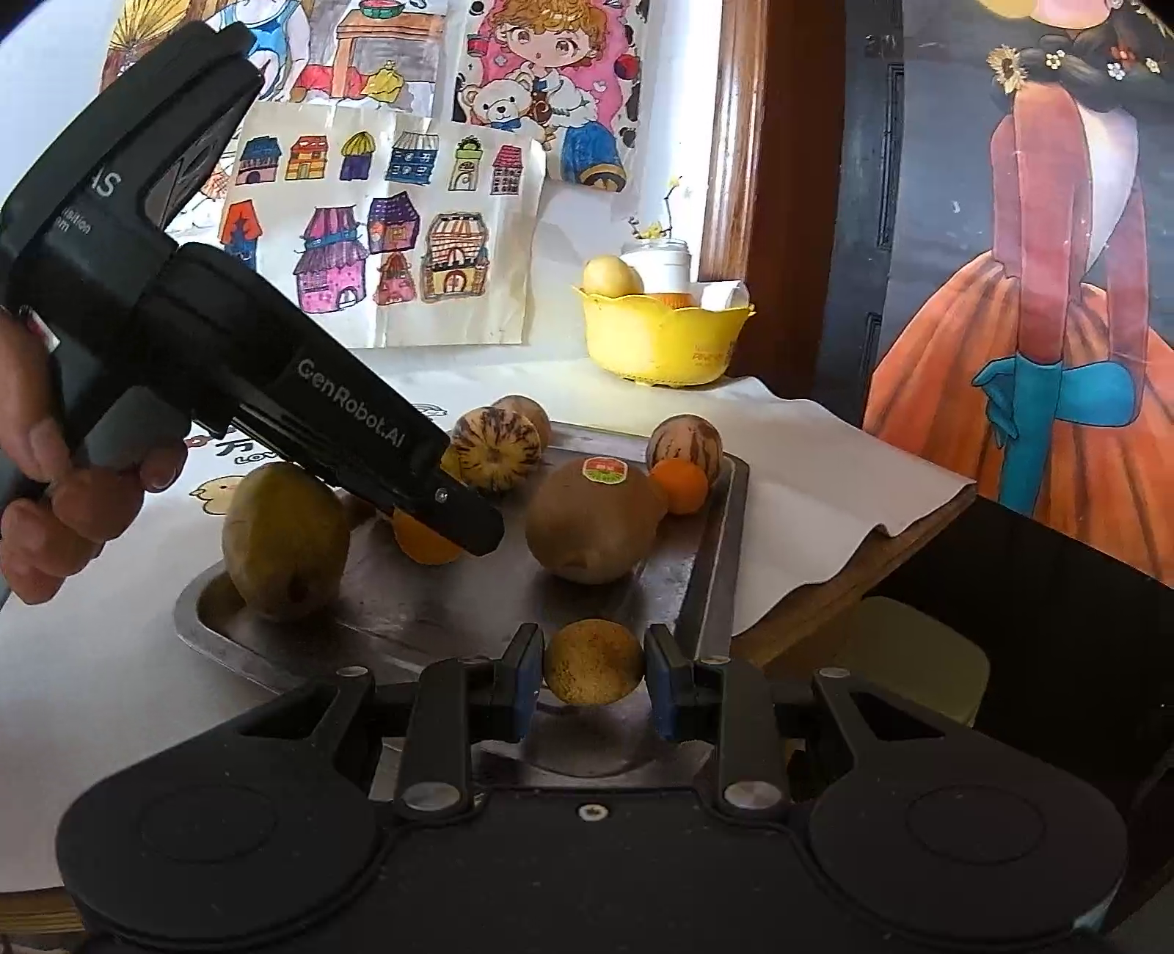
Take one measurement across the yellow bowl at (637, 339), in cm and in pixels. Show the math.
Actual size ≈ 16.8 cm
Edges: (586, 333), (734, 349)
Size in pixels = √((734 − 586)² + (349 − 333)²) = 149 px
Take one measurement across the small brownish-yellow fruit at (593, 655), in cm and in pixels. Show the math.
Actual size ≈ 2.1 cm
Edges: (593, 619), (593, 704)
Size in pixels = 704 − 619 = 85 px
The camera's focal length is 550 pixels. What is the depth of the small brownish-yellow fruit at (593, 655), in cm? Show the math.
Depth = focal length × actual size ÷ size in pixels = 550 × 2.1 ÷ 85 = 13.6 cm
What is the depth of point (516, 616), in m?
0.213
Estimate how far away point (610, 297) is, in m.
0.542
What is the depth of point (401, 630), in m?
0.197
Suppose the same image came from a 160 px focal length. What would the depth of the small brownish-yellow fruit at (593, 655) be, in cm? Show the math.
Depth = focal length × actual size ÷ size in pixels = 160 × 2.1 ÷ 85 = 4.0 cm
